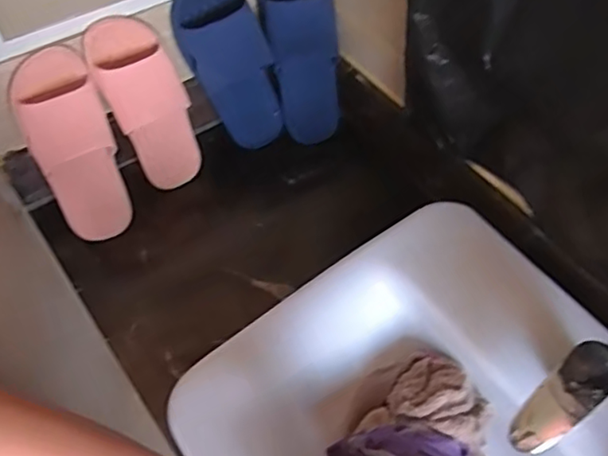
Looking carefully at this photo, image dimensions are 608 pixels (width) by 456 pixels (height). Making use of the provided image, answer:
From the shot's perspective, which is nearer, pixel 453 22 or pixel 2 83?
pixel 453 22

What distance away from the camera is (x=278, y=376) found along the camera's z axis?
2.293ft

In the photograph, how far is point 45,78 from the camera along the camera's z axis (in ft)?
2.47

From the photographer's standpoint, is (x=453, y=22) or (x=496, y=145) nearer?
(x=453, y=22)

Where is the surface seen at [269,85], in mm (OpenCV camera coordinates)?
(-49, -202, 864)

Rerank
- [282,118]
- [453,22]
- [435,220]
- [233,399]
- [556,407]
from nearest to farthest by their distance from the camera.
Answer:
[556,407] < [453,22] < [233,399] < [435,220] < [282,118]

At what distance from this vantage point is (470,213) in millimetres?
752

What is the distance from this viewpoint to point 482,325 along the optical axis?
2.368 ft

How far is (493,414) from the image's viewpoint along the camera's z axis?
68.9 cm

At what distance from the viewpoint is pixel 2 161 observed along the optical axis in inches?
32.17

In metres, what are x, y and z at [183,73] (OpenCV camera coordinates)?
(-0.168, -0.216, 0.855)

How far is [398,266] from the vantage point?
0.73 meters

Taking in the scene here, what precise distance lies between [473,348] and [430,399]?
9.0 cm

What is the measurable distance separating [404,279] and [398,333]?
2.47 inches

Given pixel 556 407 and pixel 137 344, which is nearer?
pixel 556 407

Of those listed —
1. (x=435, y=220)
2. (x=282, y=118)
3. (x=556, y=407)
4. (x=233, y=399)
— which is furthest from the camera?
(x=282, y=118)

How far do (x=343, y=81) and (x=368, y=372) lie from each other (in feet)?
1.39

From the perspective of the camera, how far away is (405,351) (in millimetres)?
737

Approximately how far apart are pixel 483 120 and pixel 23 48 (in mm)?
549

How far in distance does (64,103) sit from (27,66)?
0.06 meters

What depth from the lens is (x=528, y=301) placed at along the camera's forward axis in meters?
0.72

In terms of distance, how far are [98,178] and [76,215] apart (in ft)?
0.22

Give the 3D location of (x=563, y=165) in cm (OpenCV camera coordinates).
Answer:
(27.7, -6.7, 64.6)
